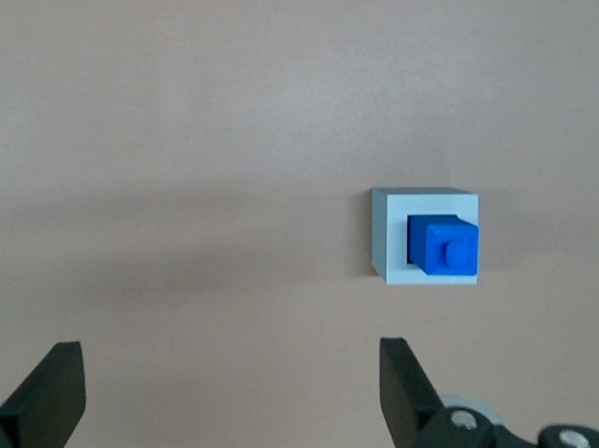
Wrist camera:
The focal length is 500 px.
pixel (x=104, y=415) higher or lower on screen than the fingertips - lower
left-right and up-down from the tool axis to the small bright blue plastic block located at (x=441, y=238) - right: 6.4in, down: 2.0in
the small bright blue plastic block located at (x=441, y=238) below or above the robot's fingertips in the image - above
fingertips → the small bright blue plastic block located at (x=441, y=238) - 13.2in
